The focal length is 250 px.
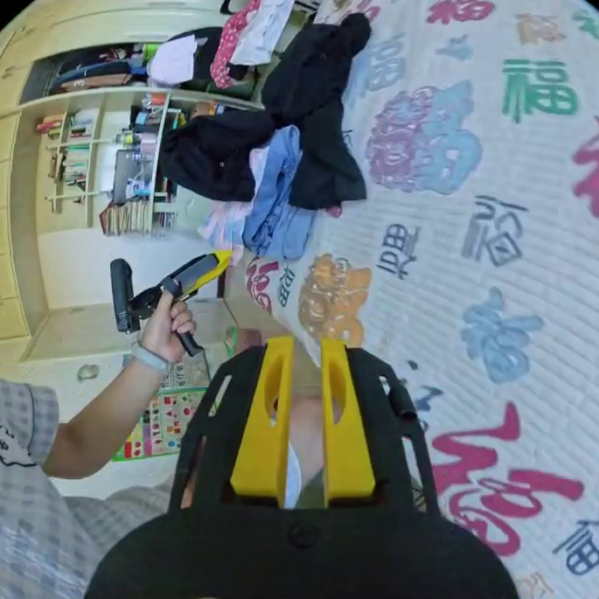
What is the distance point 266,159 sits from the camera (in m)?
0.400

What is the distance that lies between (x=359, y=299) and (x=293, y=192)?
215 mm

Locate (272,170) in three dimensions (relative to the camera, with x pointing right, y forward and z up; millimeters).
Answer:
(-47, 408, 226)

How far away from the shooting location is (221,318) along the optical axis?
2.372 meters

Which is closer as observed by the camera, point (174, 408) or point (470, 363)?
point (470, 363)

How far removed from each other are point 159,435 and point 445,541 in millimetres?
1531

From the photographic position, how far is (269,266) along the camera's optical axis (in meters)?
0.600

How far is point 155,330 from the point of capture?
0.358m

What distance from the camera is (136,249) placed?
2.071m

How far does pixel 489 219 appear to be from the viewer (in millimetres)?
190

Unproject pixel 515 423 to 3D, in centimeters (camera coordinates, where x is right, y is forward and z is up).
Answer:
(19.5, 14.9, -10.0)

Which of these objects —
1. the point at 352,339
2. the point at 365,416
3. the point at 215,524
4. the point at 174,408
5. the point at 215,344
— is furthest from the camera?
the point at 215,344

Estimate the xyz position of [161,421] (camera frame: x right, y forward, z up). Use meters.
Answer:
(-0.826, 1.202, -0.678)

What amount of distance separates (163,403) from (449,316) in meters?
1.614

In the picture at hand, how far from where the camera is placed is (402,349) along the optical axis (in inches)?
10.85

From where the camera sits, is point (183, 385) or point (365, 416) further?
point (183, 385)

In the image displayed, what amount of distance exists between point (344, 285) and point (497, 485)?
323 millimetres

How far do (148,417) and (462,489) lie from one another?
61.70 inches

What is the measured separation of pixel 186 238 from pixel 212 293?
710mm

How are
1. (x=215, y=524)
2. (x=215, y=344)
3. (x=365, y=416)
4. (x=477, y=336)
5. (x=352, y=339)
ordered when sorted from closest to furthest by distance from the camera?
(x=215, y=524)
(x=365, y=416)
(x=477, y=336)
(x=352, y=339)
(x=215, y=344)

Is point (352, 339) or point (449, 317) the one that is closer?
point (449, 317)

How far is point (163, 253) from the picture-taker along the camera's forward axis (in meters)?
2.213

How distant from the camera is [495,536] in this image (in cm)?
12.3
